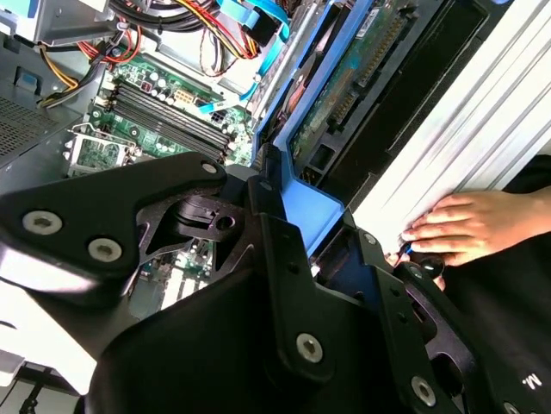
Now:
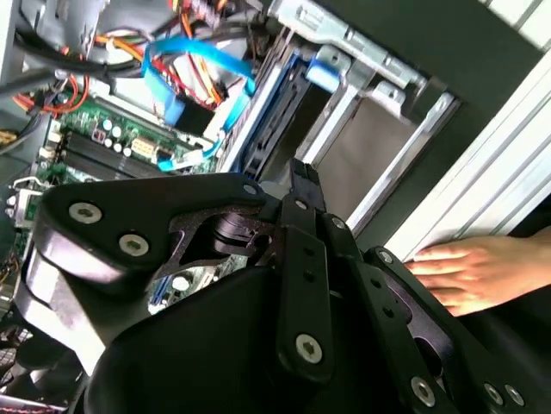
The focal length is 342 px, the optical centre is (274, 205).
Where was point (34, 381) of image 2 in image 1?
hidden
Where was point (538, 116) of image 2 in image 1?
[529, 75]
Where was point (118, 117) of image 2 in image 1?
[162, 71]
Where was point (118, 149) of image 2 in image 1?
[162, 99]
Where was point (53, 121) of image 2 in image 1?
[107, 73]
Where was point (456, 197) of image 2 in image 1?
[457, 152]
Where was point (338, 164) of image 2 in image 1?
hidden
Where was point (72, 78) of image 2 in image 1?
[128, 32]
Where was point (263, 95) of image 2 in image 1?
[302, 28]
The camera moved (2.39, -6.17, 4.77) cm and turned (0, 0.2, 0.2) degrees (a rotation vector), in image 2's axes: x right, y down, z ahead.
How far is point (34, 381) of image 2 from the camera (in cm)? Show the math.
Same point in image 1: hidden, so can't triangulate
Depth by eye ≈ 30.8 cm
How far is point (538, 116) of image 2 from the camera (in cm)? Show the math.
Same point in image 1: (529, 75)
Lens distortion: small
Without the rotation = (529, 75) rotated by (0, -0.2, -0.2) degrees = (527, 74)
Parallax in y = 74 − 116 = -42 px
Pixels from centre = 74 − 205 = -131 px
Depth = (focal length × move down − pixels from centre × move ahead) ÷ parallax = (342 × (-6.17) − (-131) × 4.77) ÷ (-42) = (-2110.14 − (-624.87)) ÷ (-42) = -1485.27 ÷ (-42) = 35.4 cm
